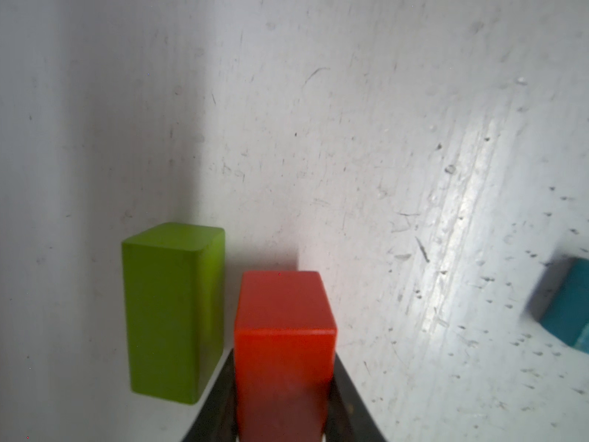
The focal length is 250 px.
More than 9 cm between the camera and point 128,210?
yes

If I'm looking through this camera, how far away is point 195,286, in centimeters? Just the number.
8.8

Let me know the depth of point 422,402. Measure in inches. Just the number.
4.8

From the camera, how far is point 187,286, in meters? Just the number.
0.087

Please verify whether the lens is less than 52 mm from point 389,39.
no

